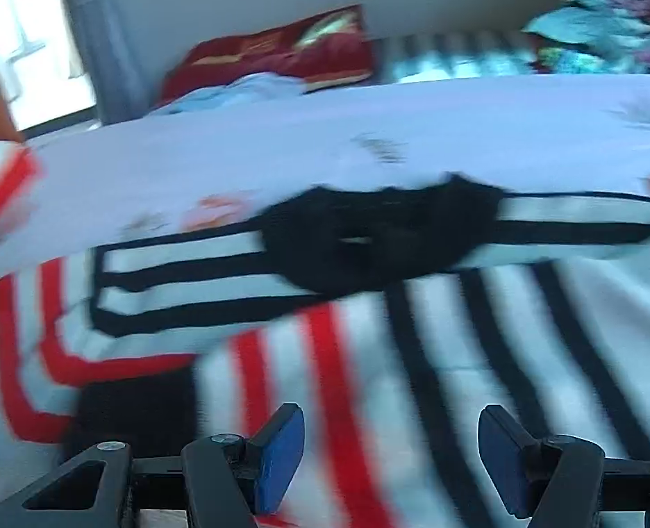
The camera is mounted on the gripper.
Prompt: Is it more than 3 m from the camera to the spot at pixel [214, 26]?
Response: Nope

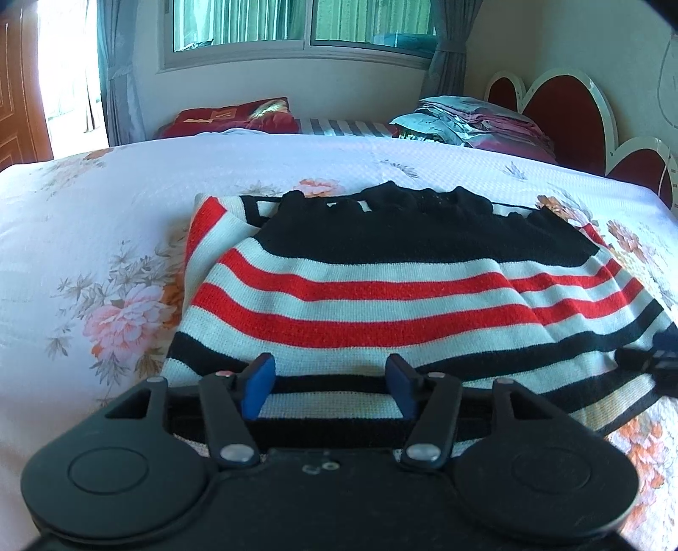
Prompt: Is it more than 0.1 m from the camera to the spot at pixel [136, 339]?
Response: Yep

